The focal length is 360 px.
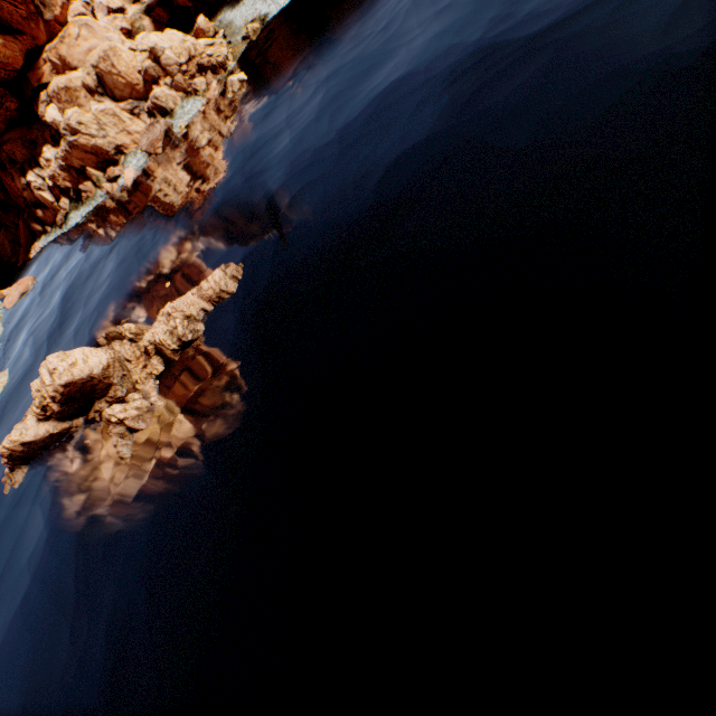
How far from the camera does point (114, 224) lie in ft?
111

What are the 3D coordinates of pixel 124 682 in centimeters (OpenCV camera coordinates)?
(-627, 874, 962)

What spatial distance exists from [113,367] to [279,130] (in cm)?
1722

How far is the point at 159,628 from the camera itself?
9.86 metres

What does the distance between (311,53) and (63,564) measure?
1328 inches

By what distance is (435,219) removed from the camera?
11.5 metres

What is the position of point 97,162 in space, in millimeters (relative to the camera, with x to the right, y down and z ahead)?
(-30538, -22920, 42031)

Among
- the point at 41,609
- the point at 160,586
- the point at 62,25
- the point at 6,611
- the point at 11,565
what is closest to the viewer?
the point at 160,586

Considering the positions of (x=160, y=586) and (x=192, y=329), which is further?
(x=192, y=329)

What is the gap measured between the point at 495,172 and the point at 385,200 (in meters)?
3.93

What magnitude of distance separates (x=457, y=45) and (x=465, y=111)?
5276 millimetres

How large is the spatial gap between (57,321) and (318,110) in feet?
85.3

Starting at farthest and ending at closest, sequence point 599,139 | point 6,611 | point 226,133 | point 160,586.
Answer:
point 226,133 > point 6,611 > point 160,586 > point 599,139

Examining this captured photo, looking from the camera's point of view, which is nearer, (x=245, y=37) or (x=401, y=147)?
(x=401, y=147)

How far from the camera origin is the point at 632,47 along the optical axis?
10539mm

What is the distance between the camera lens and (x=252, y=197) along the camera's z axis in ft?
65.8

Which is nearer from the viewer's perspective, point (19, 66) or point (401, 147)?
point (401, 147)

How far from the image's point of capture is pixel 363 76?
19703 millimetres

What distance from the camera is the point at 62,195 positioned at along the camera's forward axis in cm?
4569

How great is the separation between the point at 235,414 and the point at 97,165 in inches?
1849

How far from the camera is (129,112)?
133 feet

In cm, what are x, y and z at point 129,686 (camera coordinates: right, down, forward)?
(-607, 871, 950)

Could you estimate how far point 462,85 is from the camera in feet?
46.6
